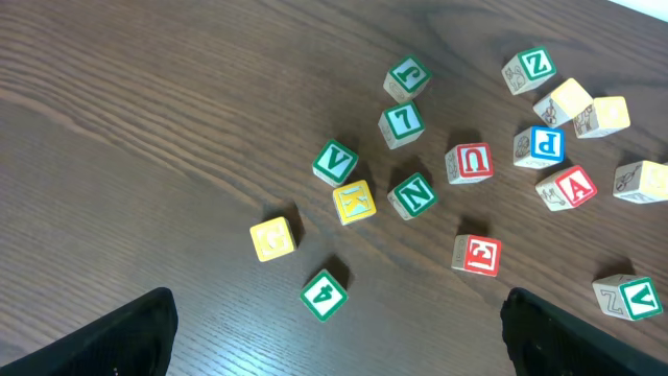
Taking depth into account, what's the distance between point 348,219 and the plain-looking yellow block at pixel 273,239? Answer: Roughly 64 mm.
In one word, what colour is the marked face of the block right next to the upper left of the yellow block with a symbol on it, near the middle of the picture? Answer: Green
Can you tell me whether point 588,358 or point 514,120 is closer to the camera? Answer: Point 588,358.
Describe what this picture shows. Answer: Small wooden cubes with green, yellow, red and blue faces, many marked with letters or numbers, are scattered on a brown wood-grain surface, with two dark gripper fingers at the bottom edge.
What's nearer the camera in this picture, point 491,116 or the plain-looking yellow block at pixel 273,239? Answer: The plain-looking yellow block at pixel 273,239.
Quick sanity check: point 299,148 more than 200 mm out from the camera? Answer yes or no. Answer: Yes.
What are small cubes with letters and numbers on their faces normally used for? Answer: Playing and learning letters
